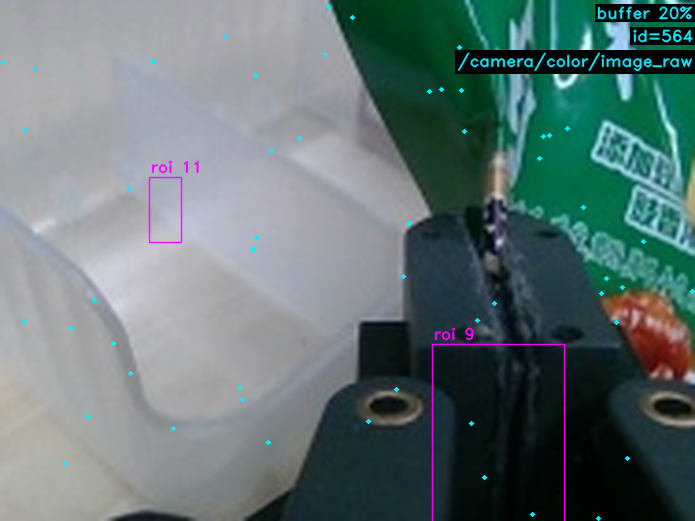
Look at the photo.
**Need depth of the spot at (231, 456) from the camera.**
21.0 cm or so.

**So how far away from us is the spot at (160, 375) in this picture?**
Maybe 26.0 cm.

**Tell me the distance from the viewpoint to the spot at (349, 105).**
The spot at (349, 105) sits about 36.0 cm away.

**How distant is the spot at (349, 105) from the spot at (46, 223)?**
~13.8 cm

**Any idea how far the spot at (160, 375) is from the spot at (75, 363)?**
Roughly 6.5 cm.

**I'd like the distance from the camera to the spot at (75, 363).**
Approximately 19.6 cm.

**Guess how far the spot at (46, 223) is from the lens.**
About 29.8 cm from the camera.

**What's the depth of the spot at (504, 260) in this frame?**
That's 9.1 cm.

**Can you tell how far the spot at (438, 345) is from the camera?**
It's 7.5 cm away.

